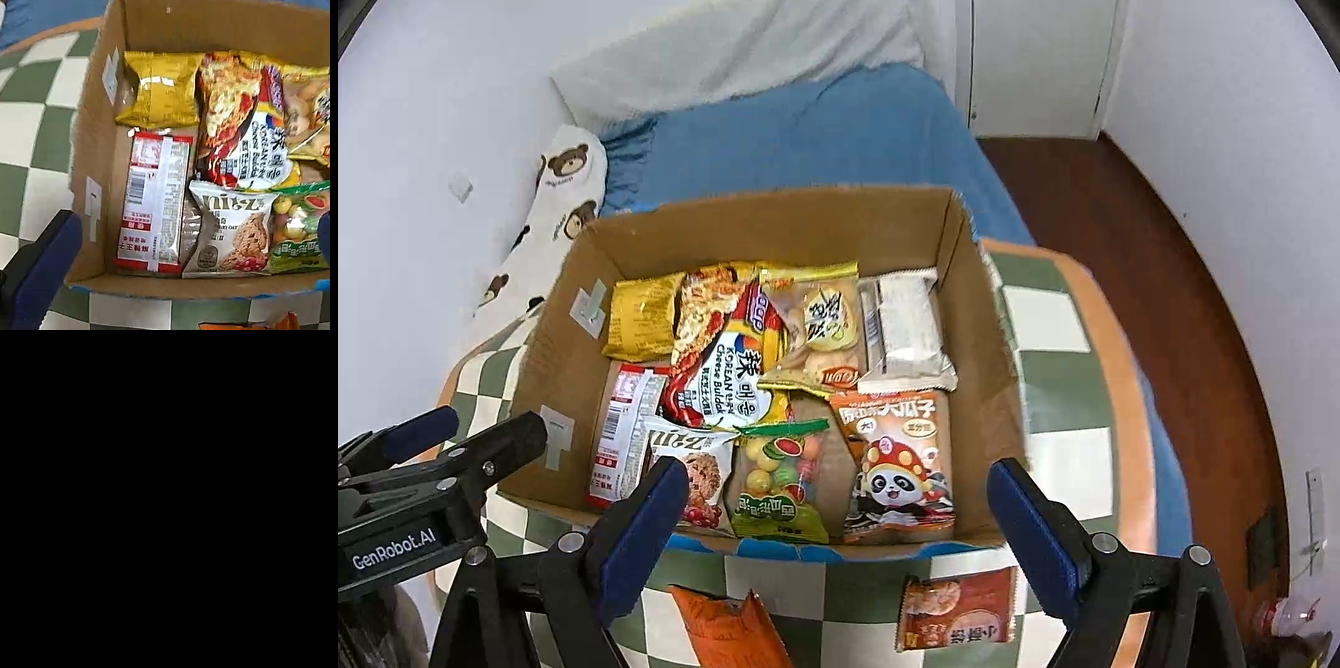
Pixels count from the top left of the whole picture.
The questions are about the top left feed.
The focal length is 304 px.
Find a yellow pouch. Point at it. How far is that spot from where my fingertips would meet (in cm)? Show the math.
Where the fingertips would meet: at (196, 201), depth ~ 13.1 cm
Yellow pouch: at (165, 89), depth ~ 28.7 cm
Ahead = object depth - fingertip depth = 28.7 - 13.1 = 15.6 cm
Right of the fingertips ~ -3.1 cm
Down from the fingertips ~ -6.7 cm
Straight-line distance = sqrt(ahead**2 + right**2 + down**2) = sqrt(15.6**2 + (-3.1)**2 + (-6.7)**2) = 17.3 cm
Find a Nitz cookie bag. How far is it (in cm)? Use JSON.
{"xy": [236, 229], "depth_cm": 24.1}
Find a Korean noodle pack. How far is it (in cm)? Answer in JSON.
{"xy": [238, 126], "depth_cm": 28.7}
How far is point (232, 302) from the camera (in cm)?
25.6
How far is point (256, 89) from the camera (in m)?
0.305
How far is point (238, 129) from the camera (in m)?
0.286
